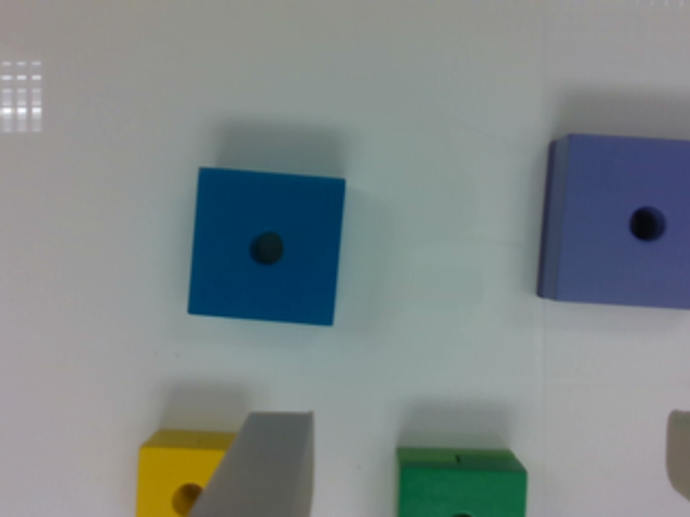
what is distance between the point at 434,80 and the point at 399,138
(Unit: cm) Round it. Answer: 3 centimeters.
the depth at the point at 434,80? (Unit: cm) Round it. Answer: 33 centimeters.
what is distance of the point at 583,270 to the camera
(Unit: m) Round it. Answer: 0.31 meters.
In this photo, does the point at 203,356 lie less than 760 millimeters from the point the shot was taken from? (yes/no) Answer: Yes.
